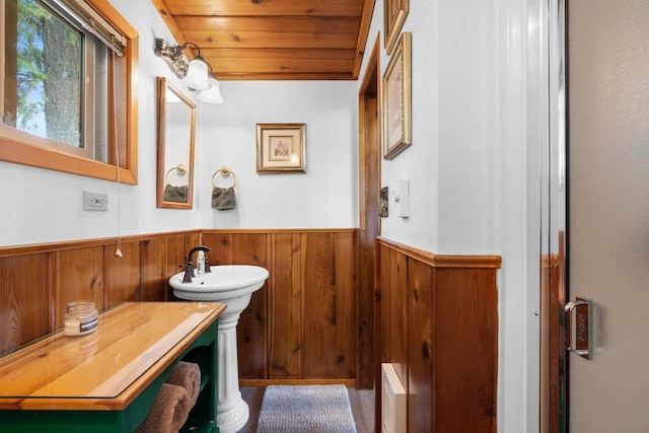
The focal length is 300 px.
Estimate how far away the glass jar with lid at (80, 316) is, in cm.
94.5
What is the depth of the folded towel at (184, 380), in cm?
100.5
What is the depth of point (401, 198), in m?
1.063
